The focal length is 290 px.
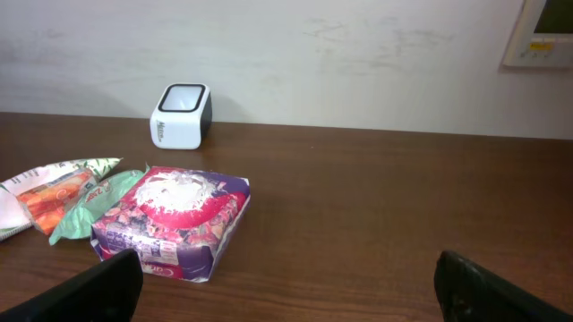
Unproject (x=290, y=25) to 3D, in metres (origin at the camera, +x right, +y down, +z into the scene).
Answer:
(0.012, -0.250, 0.539)

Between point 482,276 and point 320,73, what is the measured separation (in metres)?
0.54

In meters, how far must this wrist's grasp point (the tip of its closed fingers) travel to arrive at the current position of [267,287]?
0.21

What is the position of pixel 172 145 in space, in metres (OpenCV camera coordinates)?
(-0.202, -0.026, 0.526)

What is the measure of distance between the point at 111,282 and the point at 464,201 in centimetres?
44.6

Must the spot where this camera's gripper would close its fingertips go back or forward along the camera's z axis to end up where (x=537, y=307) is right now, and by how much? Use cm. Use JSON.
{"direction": "back", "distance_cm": 3.4}

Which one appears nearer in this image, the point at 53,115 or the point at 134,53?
the point at 134,53

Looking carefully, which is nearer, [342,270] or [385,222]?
[342,270]

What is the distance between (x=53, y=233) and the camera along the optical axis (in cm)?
32.2

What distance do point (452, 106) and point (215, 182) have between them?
1.639ft

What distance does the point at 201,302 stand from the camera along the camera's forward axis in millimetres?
268

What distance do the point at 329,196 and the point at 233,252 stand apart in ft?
0.52

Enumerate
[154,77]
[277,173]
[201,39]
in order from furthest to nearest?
[154,77] > [201,39] > [277,173]

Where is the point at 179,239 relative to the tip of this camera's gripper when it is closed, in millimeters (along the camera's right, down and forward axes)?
(-95, 38, 170)

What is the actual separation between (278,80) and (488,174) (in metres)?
0.41

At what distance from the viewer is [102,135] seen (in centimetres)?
58.0

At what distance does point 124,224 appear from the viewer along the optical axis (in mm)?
275

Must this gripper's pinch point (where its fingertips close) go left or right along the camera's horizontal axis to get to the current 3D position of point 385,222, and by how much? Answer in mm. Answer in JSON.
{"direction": "right", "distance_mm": 129}

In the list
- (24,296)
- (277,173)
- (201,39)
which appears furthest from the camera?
(201,39)

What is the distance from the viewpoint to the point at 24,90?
660 millimetres

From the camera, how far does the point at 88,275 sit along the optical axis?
0.07m

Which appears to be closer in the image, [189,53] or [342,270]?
[342,270]

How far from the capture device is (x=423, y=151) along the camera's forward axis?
0.54 m

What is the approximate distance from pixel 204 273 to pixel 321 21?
0.46m

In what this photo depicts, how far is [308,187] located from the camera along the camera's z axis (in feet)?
1.42

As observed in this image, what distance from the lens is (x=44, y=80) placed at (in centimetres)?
64.4

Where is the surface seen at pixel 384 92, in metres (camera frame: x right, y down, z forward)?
(0.201, -0.134, 0.578)
